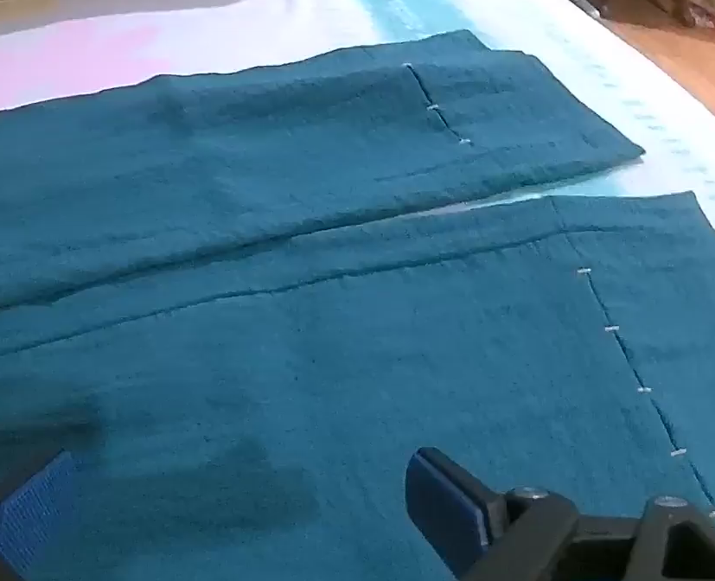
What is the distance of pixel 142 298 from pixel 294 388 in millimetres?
94

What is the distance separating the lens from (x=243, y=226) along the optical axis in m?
0.355

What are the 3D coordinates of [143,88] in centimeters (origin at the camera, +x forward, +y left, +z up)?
(45.8, 15.9, 15.7)

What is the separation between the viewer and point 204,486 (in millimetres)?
252

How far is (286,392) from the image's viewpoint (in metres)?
0.289

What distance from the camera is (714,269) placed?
367mm

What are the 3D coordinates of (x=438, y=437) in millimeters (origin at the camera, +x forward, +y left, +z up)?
(279, -37, -64)

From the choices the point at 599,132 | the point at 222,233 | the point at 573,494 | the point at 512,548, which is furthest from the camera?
the point at 599,132

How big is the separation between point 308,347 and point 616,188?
0.252m

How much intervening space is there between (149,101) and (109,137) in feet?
0.151

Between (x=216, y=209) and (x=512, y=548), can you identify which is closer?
(x=512, y=548)

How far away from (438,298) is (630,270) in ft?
0.408

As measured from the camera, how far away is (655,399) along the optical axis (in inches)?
11.68

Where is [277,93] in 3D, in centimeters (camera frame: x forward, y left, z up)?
(44.8, 5.4, 14.2)

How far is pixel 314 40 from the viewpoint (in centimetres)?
54.6

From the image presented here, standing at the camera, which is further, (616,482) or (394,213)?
(394,213)

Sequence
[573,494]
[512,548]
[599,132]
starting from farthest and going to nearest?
[599,132]
[573,494]
[512,548]

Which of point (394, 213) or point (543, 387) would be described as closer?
point (543, 387)

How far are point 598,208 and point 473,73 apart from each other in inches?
6.20

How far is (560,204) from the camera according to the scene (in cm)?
39.2

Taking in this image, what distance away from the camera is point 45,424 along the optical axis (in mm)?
260

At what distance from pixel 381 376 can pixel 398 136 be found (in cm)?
20.3

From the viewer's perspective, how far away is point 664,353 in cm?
31.8
